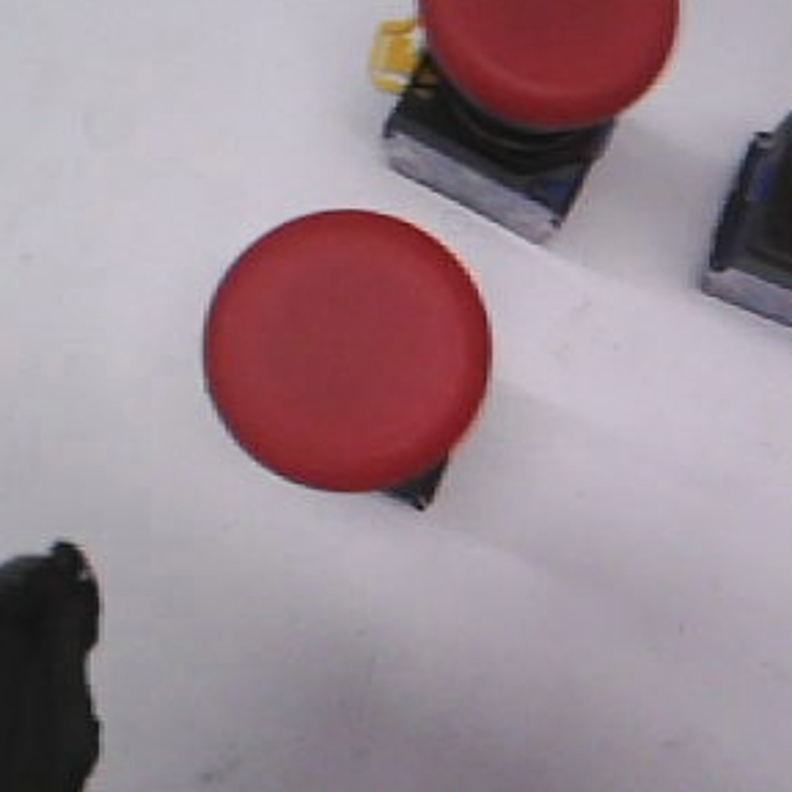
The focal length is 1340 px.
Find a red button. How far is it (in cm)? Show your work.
Location: (350, 342)
Endpoints: (204, 352), (490, 352)
Apparent size = 490 - 204 = 286 px
Actual size ≈ 3.8 cm
Depth = focal length * actual size / apparent size = 1340 * 3.8 / 286 = 17.8 cm
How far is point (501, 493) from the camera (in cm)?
25.3
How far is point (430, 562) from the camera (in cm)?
24.9
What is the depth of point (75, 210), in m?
0.251
